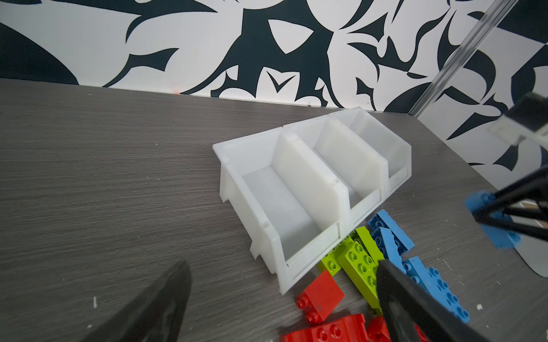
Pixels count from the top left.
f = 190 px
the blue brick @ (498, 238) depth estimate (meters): 0.243
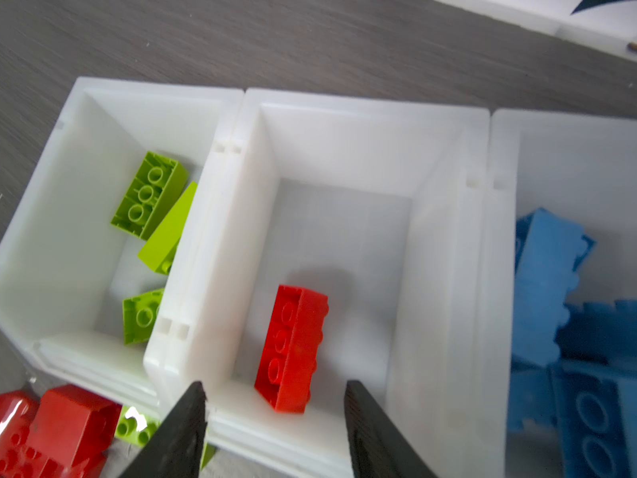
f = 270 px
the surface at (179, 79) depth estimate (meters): 0.252
